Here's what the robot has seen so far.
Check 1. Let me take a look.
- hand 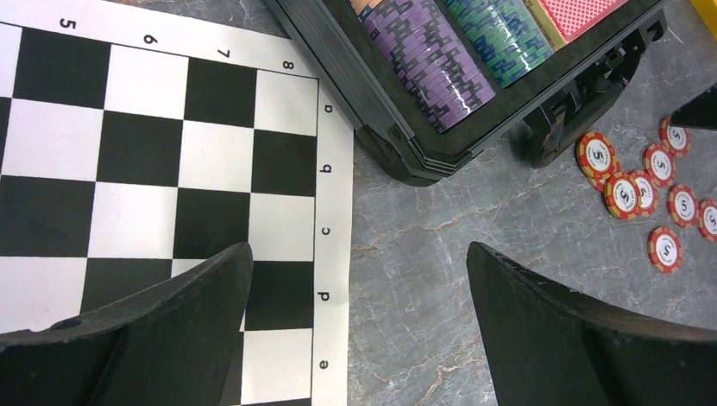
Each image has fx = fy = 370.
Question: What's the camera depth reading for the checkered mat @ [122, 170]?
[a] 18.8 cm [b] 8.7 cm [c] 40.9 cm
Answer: a

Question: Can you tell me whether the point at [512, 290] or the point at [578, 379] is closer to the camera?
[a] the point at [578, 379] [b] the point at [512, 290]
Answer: a

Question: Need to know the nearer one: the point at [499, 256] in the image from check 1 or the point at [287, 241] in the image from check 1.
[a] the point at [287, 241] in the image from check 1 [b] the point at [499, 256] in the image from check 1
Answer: b

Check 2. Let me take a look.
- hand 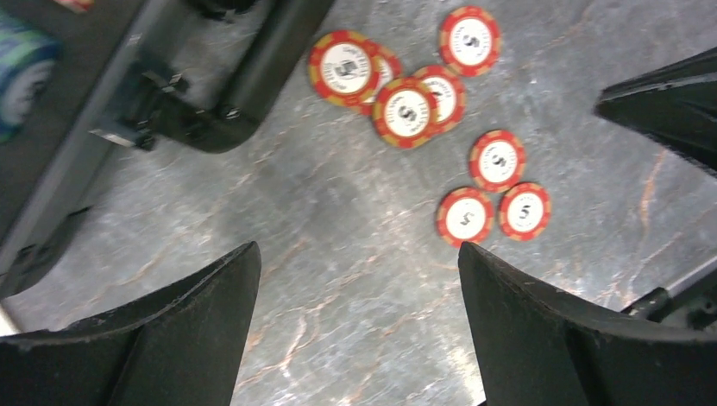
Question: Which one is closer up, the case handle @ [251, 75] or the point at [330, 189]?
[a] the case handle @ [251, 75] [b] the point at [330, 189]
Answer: a

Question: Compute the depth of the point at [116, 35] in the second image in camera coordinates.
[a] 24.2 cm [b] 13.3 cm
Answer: b

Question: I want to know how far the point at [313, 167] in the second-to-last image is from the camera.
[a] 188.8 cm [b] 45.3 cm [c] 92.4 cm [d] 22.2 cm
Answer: d

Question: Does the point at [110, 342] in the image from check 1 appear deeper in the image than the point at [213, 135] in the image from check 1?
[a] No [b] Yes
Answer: a

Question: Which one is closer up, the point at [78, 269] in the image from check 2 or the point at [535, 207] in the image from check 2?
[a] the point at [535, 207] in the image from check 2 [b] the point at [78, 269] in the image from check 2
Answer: b

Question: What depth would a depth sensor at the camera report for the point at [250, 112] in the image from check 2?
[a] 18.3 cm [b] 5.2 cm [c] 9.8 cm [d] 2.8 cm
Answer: a

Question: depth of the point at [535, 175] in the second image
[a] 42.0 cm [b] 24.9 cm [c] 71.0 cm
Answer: b

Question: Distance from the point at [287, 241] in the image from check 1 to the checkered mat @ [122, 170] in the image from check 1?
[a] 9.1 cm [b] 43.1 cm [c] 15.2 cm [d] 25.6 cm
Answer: a

